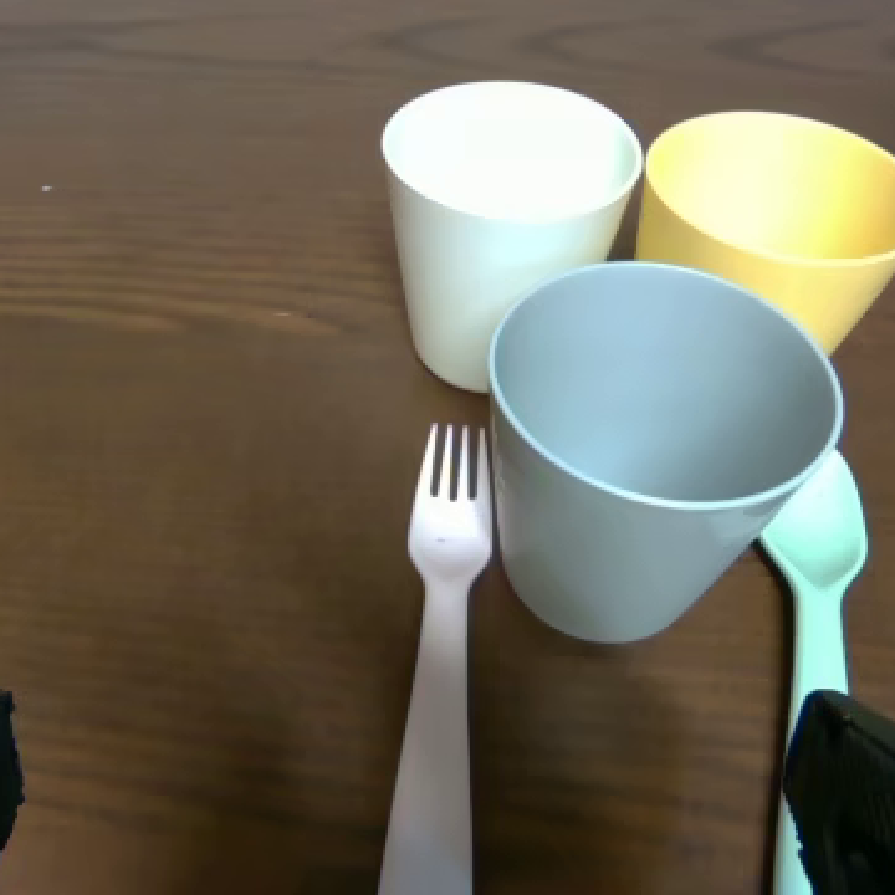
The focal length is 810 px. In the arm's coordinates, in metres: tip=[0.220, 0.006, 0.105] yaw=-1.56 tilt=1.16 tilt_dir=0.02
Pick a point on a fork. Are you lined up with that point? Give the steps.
Fork: at (453, 548)
Going straight down, the gripper lands: below the picture
Gap right in the picture ≈ 0.018 m
Gap up in the picture ≈ 0.100 m
Picture right, in the arm's axes = (cos(yaw), sin(yaw)) = (cos(-1.56), sin(-1.56)) = (0.011, -1.000)
Picture up, in the arm's axes = (-sin(yaw), cos(yaw)) = (1.000, 0.011)
Move = gap right * picture right + gap up * picture up = 0.018 * (0.011, -1.000) + 0.100 * (1.000, 0.011) = (0.100, -0.017) m
New position = tip + move = (0.220, 0.006) + (0.100, -0.017) = (0.320, -0.011) m
Length of the move = sqrt(0.100^2 + (-0.017)^2) = 0.101 m
Lined up (within 0.02 m)? 0.101 >= 0.02, so no
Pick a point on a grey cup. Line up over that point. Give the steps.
Grey cup: at (665, 386)
Going straight down, the gripper lands: below the picture
Gap right in the picture ≈ 0.073 m
Gap up in the picture ≈ 0.119 m
Picture right, in the arm's axes = (cos(yaw), sin(yaw)) = (cos(-1.56), sin(-1.56)) = (0.011, -1.000)
Picture up, in the arm's axes = (-sin(yaw), cos(yaw)) = (1.000, 0.011)
Move = gap right * picture right + gap up * picture up = 0.073 * (0.011, -1.000) + 0.119 * (1.000, 0.011) = (0.120, -0.072) m
New position = tip + move = (0.220, 0.006) + (0.120, -0.072) = (0.340, -0.066) m
Length of the move = sqrt(0.120^2 + (-0.072)^2) = 0.140 m
Lined up to begin with (within 0.02 m)? 0.140 >= 0.02, so no
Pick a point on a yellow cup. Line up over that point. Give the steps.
Yellow cup: at (786, 207)
Going straight down, the gripper lands: below the picture
Gap right in the picture ≈ 0.126 m
Gap up in the picture ≈ 0.192 m
Picture right, in the arm's axes = (cos(yaw), sin(yaw)) = (cos(-1.56), sin(-1.56)) = (0.011, -1.000)
Picture up, in the arm's axes = (-sin(yaw), cos(yaw)) = (1.000, 0.011)
Move = gap right * picture right + gap up * picture up = 0.126 * (0.011, -1.000) + 0.192 * (1.000, 0.011) = (0.193, -0.124) m
New position = tip + move = (0.220, 0.006) + (0.193, -0.124) = (0.413, -0.118) m
Length of the move = sqrt(0.193^2 + (-0.124)^2) = 0.229 m
Lined up to begin with (within 0.02 m)? 0.229 >= 0.02, so no
